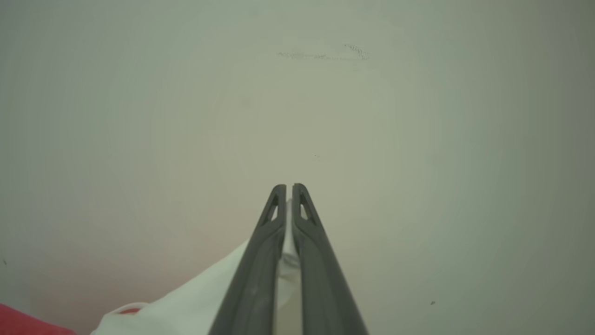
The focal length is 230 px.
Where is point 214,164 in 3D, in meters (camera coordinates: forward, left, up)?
(0.310, 0.113, 0.028)

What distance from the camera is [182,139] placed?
0.303 m

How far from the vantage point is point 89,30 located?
276 mm

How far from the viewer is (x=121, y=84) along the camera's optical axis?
0.292m

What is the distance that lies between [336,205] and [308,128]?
10.9cm

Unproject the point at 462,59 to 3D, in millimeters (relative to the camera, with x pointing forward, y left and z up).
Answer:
(269, -201, 153)

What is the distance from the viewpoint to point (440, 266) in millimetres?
307

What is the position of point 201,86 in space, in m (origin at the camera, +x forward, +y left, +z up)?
(0.290, 0.124, 0.127)

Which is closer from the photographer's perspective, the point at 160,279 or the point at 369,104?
the point at 369,104

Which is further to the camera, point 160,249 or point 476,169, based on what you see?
point 160,249

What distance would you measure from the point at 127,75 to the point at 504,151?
0.500 metres

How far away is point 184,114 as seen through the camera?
29.7 centimetres

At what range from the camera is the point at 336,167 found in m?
0.305

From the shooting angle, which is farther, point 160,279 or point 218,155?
point 160,279

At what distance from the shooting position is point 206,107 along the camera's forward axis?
295 millimetres

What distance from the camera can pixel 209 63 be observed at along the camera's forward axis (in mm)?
283

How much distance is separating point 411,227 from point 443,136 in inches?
4.92

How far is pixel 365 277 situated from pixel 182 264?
275 millimetres

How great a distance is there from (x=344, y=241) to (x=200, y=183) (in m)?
0.215

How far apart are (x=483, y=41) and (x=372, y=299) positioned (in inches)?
13.73

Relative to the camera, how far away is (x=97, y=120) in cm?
30.3
